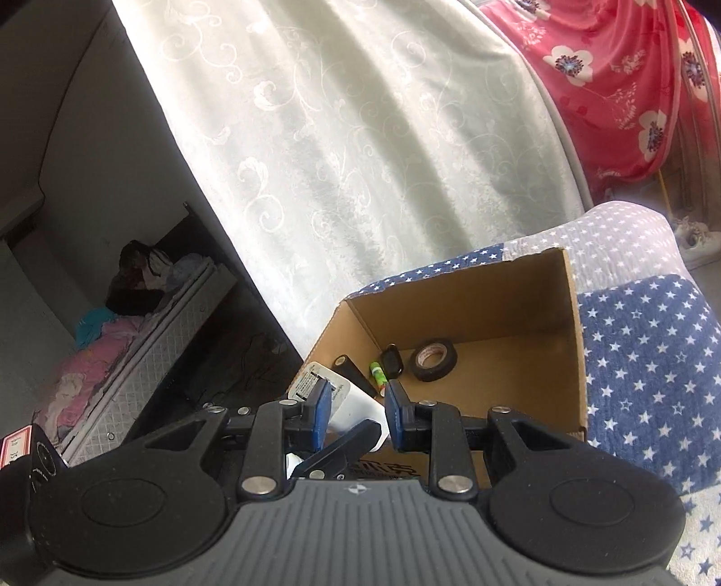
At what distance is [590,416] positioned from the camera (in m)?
0.25

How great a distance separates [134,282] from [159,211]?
1.995 feet

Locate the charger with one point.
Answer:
(349, 404)

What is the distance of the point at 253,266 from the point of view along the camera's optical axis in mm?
502

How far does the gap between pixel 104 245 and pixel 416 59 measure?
3.00 m

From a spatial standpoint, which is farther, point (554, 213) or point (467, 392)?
point (554, 213)

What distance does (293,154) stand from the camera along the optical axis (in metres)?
0.60

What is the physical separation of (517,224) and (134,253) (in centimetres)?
259.4

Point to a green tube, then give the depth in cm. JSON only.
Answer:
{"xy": [377, 375], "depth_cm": 44.8}

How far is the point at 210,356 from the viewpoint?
2.07 m

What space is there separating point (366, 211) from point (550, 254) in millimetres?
491

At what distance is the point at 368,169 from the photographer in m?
0.88

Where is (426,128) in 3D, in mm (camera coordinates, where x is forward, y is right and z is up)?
(859, 197, 516)

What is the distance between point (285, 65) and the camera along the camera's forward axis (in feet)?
1.74

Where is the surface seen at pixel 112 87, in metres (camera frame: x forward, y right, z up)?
(1.503, -1.739, 1.558)

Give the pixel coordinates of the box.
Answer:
[572,374]

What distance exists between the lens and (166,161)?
184.7 cm

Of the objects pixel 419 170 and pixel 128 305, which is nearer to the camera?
pixel 419 170

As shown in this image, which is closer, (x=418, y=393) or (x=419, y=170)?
(x=418, y=393)

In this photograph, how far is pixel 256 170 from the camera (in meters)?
0.55
